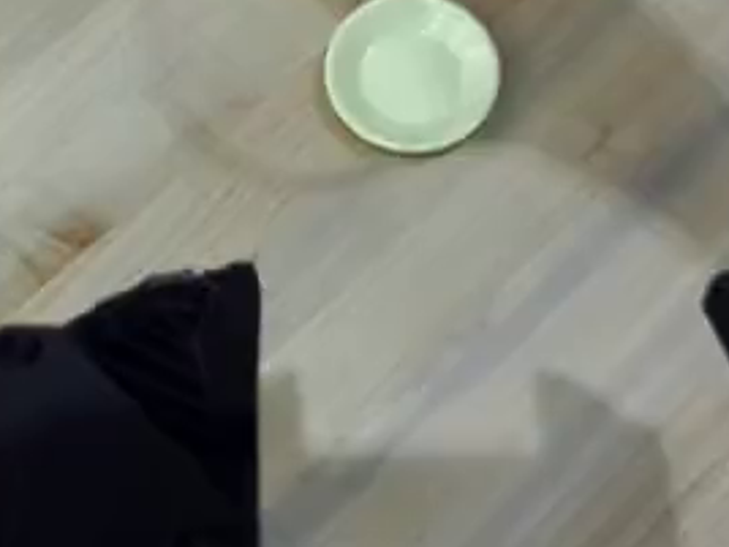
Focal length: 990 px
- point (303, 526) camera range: 41.3 cm
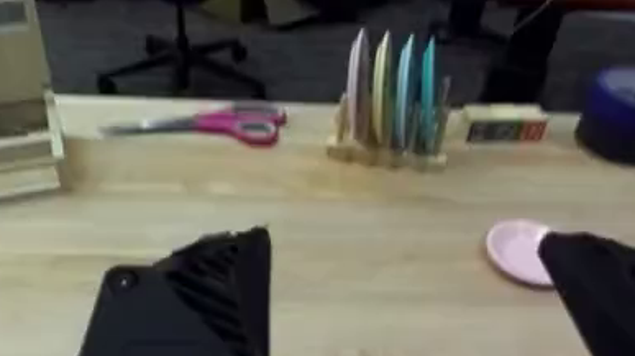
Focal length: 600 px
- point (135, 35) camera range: 282.0 cm
